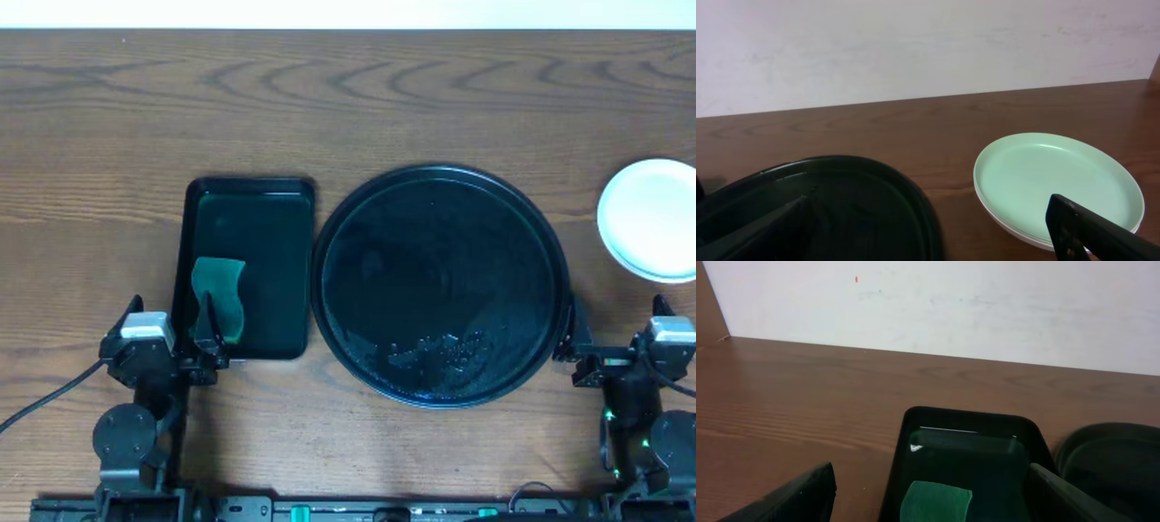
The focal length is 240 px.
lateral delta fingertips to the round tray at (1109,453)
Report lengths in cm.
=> right: 26.3
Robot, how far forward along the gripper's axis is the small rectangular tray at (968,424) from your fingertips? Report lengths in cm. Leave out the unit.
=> 22.6
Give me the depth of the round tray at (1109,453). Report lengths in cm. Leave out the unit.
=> 34.0
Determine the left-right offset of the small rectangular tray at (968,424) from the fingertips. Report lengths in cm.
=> right: 5.8
